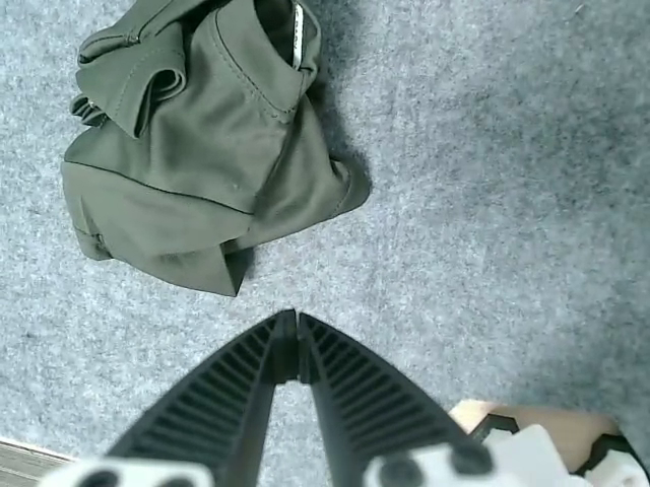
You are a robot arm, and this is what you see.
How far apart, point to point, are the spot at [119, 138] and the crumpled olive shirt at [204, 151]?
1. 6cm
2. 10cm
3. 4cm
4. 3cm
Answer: 3
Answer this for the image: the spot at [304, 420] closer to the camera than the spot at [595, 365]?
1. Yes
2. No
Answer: 2
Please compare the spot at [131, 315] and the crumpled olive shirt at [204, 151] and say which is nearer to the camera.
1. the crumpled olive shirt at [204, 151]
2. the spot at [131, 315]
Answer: 1
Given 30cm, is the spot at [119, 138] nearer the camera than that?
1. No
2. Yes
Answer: 2
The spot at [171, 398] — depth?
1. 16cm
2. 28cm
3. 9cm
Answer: 3
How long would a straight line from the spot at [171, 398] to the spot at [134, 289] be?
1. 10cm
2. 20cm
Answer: 2
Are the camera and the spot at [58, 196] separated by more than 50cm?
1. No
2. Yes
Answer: 1
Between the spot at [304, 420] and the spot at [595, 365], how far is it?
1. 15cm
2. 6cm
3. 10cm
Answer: 1
